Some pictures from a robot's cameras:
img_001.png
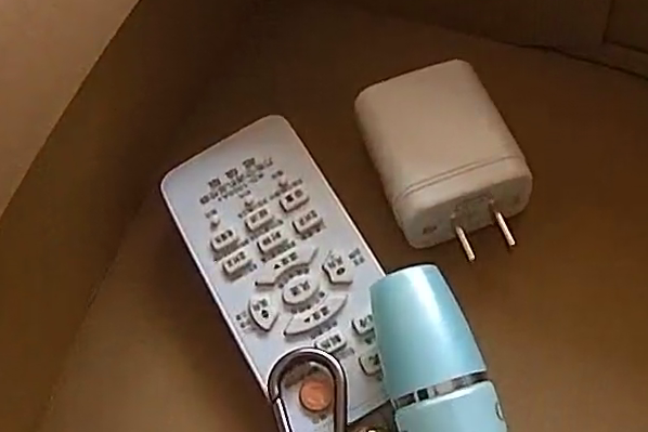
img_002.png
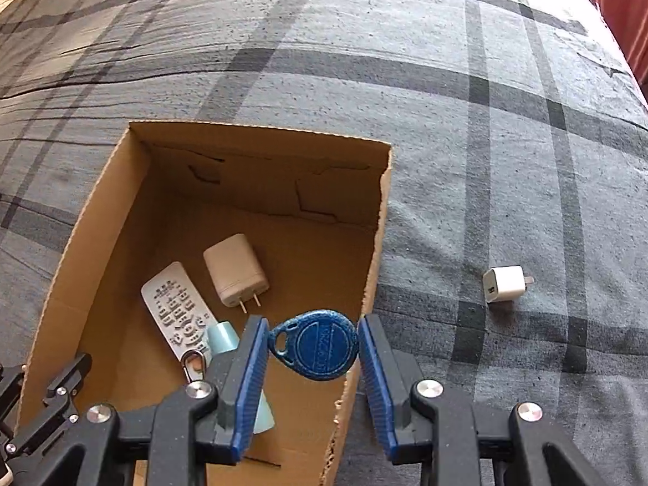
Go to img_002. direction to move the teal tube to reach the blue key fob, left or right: right
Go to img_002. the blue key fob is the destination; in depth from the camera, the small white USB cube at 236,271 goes closer
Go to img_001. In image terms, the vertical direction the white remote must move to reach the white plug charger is up.
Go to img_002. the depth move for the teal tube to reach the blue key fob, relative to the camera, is closer
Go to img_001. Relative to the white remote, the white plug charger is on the right in the image.
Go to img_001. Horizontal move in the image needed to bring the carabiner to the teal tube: right.
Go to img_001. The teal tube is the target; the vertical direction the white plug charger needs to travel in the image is down.
